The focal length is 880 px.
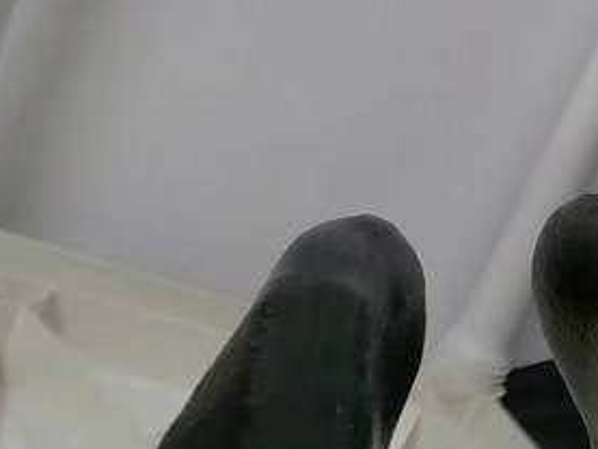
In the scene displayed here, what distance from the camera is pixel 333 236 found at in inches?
3.54

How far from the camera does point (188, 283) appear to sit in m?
0.522

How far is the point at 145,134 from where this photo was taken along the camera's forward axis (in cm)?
50.7

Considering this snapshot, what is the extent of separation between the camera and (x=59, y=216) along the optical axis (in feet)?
1.680

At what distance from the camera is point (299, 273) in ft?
0.267

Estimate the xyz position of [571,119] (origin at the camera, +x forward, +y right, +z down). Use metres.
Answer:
(0.543, 0.174, -0.067)

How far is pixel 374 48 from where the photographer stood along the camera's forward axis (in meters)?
0.505

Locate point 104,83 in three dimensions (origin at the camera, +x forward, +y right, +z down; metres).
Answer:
(0.498, -0.105, -0.078)

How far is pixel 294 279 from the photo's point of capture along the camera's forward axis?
0.080 meters

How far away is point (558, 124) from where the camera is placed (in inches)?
21.42

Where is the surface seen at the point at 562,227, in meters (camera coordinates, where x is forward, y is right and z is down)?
(0.090, 0.028, 0.000)

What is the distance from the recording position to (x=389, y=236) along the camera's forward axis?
3.71 inches
